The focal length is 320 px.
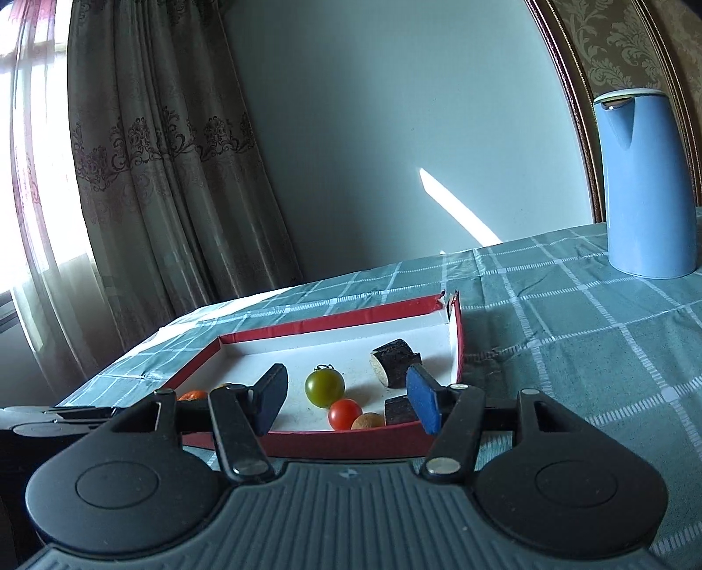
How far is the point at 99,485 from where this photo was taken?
0.04 m

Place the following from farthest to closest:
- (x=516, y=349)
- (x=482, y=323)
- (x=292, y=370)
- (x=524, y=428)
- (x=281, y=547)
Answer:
(x=292, y=370) > (x=482, y=323) > (x=516, y=349) > (x=524, y=428) > (x=281, y=547)

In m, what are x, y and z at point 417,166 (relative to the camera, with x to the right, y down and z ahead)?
(0.239, -0.430, 1.058)

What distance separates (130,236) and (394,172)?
3.097 ft

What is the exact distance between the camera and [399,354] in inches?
10.61

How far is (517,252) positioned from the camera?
50.8 centimetres

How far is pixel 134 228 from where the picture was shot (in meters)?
0.91

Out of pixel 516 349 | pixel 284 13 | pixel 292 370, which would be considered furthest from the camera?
pixel 284 13

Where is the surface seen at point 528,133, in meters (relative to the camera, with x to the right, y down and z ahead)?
(0.552, -0.482, 0.810)

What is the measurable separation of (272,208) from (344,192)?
14.22 inches

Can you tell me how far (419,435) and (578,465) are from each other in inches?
5.66

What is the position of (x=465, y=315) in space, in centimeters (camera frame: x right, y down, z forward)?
(13.5, 2.7, 36.0)

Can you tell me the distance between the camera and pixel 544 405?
75 millimetres

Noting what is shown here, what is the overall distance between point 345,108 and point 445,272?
890mm

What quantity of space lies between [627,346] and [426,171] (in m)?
0.96

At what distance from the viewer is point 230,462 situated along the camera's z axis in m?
0.06

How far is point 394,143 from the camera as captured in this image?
3.490 feet

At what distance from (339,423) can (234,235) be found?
1190mm

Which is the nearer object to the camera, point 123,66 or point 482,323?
point 482,323

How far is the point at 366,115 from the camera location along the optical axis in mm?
1073

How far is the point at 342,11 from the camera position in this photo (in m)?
0.93

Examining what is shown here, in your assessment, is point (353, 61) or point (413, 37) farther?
point (353, 61)
